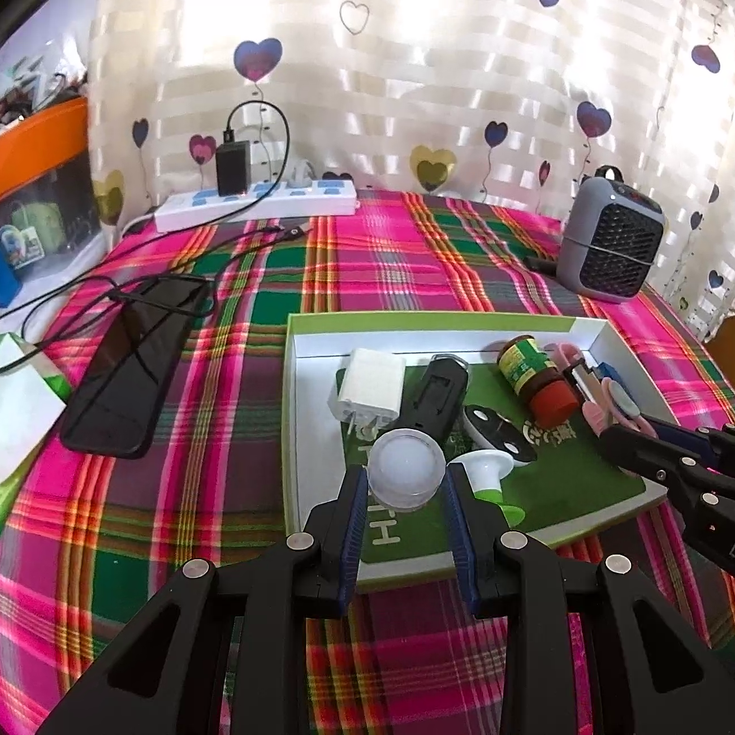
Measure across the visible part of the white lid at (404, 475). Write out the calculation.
Real size ≈ 2.9 cm
Opposite edges: (400, 510), (411, 429)
Apparent size = √((411 - 400)² + (510 - 429)²) = 82 px
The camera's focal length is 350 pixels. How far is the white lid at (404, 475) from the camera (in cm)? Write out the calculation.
Distance = focal length · real size / apparent size = 350 · 2.9 / 82 = 12.4 cm
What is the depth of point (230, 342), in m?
0.213
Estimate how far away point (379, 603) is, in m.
0.129
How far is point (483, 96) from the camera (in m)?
0.352
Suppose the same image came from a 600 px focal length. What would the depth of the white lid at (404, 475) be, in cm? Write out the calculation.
Distance = focal length · real size / apparent size = 600 · 2.9 / 82 = 21.2 cm
